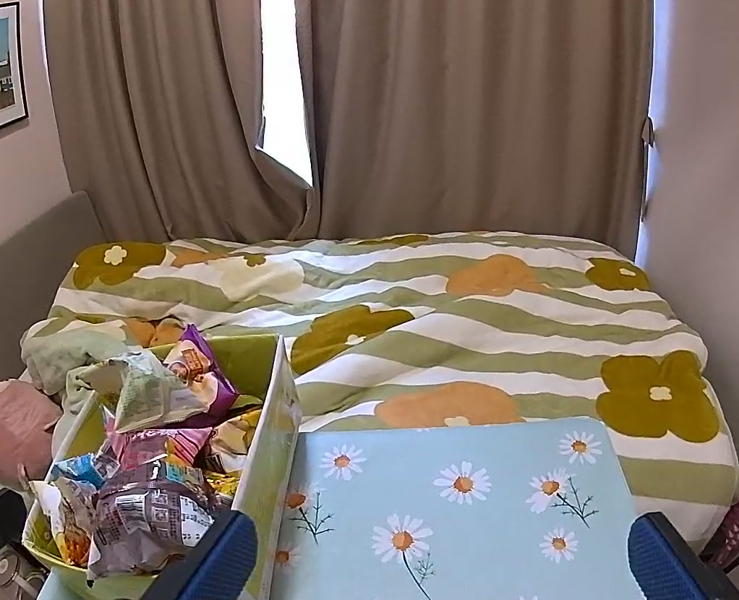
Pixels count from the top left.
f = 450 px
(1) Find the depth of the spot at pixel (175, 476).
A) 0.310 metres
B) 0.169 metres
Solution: A
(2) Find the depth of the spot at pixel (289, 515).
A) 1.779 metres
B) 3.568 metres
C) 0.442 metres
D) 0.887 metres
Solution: C
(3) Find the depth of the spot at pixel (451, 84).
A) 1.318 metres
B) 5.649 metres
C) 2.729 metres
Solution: A
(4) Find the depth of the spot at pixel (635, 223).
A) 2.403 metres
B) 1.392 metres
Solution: B
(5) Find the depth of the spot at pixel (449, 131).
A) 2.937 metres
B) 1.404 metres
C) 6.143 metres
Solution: B
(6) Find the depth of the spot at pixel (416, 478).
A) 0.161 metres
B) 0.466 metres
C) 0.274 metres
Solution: B
